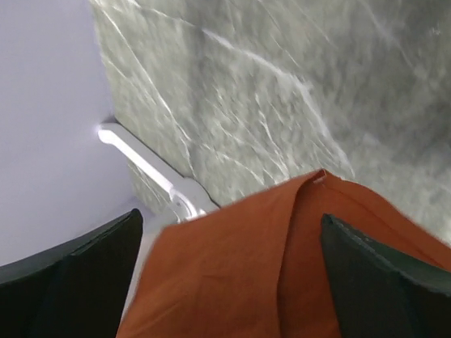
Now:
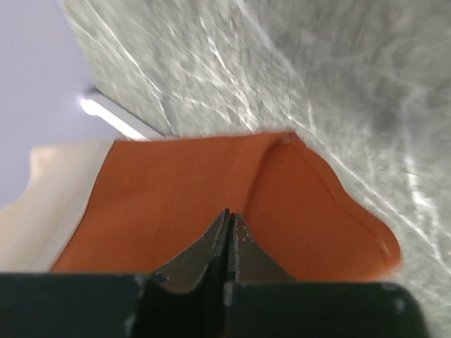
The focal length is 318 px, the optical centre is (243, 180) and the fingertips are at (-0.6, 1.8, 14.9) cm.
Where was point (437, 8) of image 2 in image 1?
out of view
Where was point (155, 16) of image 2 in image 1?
[205, 79]
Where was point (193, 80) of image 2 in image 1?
[232, 140]
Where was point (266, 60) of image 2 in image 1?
[319, 145]
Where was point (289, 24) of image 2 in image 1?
[353, 124]
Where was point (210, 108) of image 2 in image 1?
[244, 167]
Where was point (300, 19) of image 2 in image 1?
[367, 123]
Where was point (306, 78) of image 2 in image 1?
[358, 171]
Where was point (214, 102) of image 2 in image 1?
[250, 163]
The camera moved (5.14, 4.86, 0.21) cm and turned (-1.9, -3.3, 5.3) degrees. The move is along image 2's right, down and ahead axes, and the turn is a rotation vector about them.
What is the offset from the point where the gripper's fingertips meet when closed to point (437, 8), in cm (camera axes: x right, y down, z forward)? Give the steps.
In image 1: out of view, so can't triangulate
Depth by eye ≈ 14.5 cm
Right of the camera ≈ 9.0 cm
Down from the camera ≈ -8.0 cm
Offset = (right, down, depth) - fingertips = (9.0, -8.0, 14.5) - (-0.6, 1.8, 14.9) = (9.6, -9.8, -0.4) cm
Between the fingers? no
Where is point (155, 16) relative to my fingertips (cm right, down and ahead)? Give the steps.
In image 1: (205, 79)
Lens distortion: small
Without the rotation = (205, 79) rotated by (1.9, 3.3, -5.3) degrees = (213, 71)
Shift in x = 213 - 155 = 58 px
Pixels from centre = 213 - 243 = -30 px
Depth = (focal length · move right - pixels from centre · move ahead) / shift = (318 · 5.14 - (-30) · 0.21) / 58 = (1634.52 - (-6.3)) / 58 = 1640.82 / 58 = 28.3 cm
Right of the camera ≈ -7.9 cm
Down from the camera ≈ -14.8 cm
Offset = (right, down, depth) - fingertips = (-7.9, -14.8, 28.3) - (-0.6, 1.8, 14.9) = (-7.3, -16.6, 13.4) cm
Between the fingers? no
